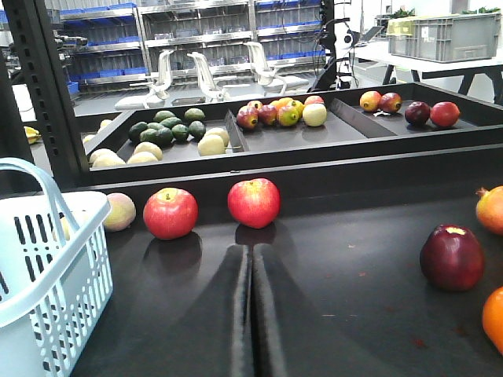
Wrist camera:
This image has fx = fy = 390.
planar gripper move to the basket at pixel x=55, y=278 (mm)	left: 187, then down: 160
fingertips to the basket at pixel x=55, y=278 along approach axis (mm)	224
